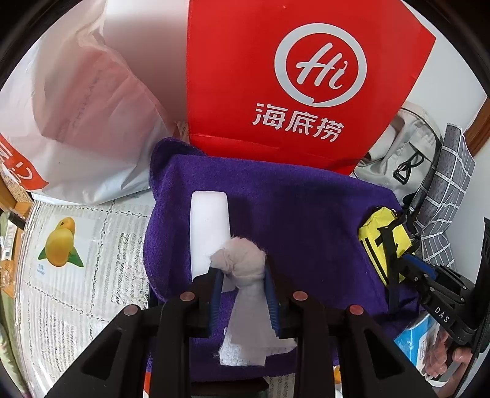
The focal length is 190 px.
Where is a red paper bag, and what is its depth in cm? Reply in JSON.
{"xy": [291, 76], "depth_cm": 12.4}
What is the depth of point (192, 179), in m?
0.19
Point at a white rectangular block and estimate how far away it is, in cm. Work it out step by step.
Pixel: (210, 233)
Edges: (190, 235), (230, 234)
Size in the image = sqrt((230 - 190)**2 + (235 - 234)**2) = 40 px
Actual size ~ 3.0 cm
Distance from the camera = focal length * actual size / size in the image = 190 * 3.0 / 40 = 14.2 cm
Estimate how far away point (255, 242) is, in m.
0.19
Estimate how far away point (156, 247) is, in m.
0.14
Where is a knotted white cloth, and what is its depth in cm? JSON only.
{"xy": [242, 260], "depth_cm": 11.3}
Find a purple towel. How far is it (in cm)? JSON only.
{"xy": [291, 208], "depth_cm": 21.9}
